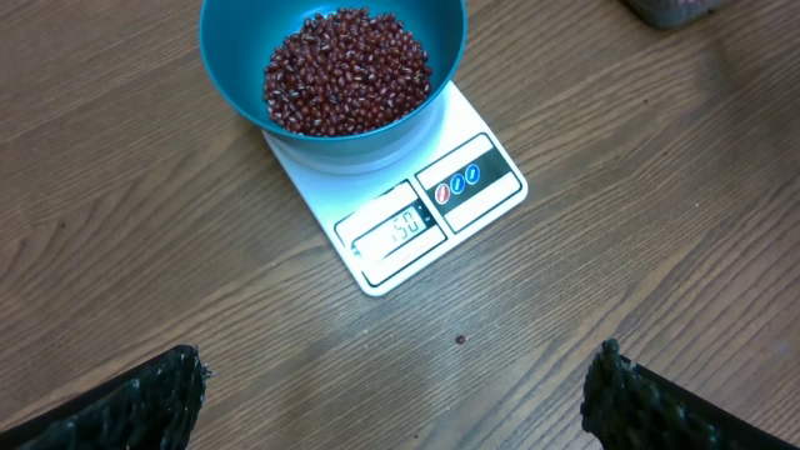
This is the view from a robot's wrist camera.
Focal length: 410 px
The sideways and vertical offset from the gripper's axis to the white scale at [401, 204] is 0.1 cm to the right and 4.9 cm down.
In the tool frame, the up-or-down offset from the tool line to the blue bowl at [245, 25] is 7.4 cm up.
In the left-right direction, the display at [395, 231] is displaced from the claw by 0.4 cm to the left.
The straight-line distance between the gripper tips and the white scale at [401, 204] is 21.9 cm.
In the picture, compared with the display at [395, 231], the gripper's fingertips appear lower.
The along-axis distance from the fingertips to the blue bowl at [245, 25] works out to 24.5 cm.
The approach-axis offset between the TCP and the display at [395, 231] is 20.1 cm.
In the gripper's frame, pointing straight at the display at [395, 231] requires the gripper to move down.
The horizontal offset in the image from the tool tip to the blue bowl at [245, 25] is 10.9 cm to the left.
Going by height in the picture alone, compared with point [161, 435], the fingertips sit higher.
